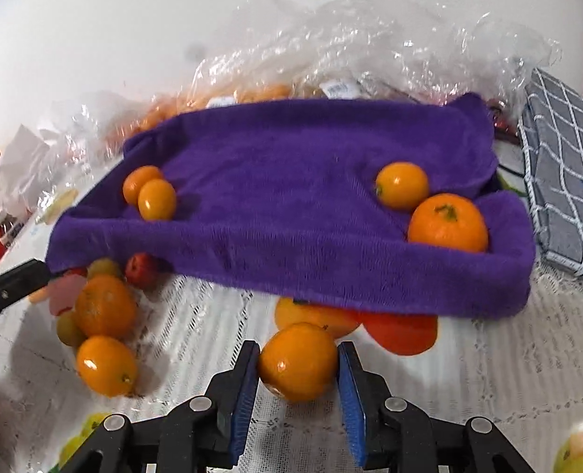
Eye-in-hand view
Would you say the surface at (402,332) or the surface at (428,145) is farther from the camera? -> surface at (428,145)
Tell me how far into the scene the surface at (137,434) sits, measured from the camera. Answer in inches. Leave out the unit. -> 2.4
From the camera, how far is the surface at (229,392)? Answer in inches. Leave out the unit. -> 3.1
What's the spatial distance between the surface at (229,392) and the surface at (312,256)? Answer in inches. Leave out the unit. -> 2.8
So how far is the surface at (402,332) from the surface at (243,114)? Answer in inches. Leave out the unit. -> 11.0
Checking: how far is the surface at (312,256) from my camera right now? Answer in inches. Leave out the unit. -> 5.2
